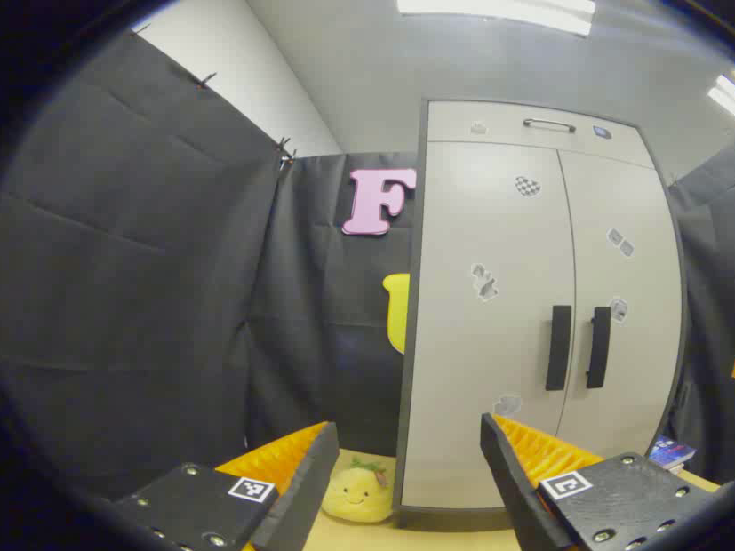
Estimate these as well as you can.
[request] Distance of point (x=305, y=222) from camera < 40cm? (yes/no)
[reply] No.
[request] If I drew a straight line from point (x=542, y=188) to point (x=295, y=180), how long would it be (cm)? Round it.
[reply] 100cm.
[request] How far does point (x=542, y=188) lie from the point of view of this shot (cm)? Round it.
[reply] 40cm.
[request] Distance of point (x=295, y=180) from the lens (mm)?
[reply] 1140mm.
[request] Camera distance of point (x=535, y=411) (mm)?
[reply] 335mm.
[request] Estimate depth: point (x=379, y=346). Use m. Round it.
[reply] 0.92m.
